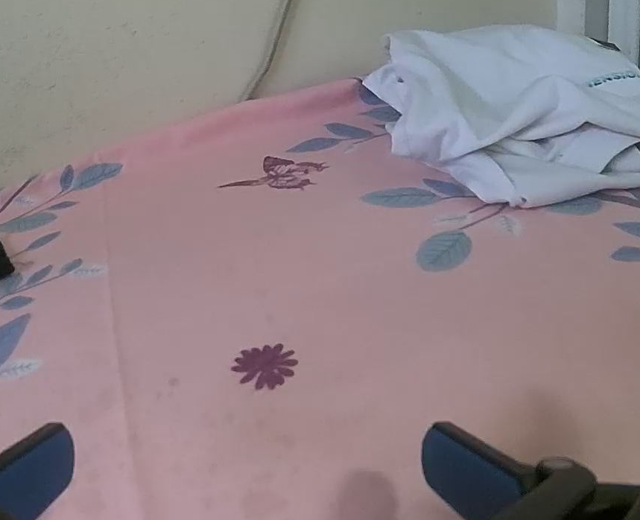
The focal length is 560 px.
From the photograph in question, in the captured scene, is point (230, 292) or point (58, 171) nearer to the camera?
point (230, 292)

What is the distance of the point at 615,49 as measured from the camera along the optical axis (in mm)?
391

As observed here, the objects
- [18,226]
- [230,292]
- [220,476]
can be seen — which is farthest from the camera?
[18,226]

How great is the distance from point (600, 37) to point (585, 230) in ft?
1.373

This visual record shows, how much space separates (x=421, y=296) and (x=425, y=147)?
122 millimetres

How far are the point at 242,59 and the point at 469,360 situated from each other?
0.370 metres

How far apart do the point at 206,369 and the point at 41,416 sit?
0.256 ft

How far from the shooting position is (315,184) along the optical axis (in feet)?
1.274

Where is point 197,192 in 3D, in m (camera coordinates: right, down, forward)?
(-0.089, -0.050, 0.399)

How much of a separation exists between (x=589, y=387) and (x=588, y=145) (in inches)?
7.83

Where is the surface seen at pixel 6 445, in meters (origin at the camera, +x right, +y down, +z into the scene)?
(-0.132, 0.078, 0.199)

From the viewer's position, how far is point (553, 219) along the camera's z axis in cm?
31.7

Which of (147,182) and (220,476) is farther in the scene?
(147,182)

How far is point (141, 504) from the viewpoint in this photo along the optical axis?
0.177 meters

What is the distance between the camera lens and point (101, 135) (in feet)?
1.513

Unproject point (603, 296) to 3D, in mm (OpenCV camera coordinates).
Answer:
(143, 16, 252)

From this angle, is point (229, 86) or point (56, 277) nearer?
point (56, 277)

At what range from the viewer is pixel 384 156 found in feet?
1.371

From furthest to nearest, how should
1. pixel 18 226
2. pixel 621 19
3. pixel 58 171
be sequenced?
pixel 621 19, pixel 58 171, pixel 18 226

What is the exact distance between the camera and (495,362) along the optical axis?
0.224 metres

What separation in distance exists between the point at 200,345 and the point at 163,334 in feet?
0.071

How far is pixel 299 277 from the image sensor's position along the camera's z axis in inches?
11.39

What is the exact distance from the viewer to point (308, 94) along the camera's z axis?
1.669 feet
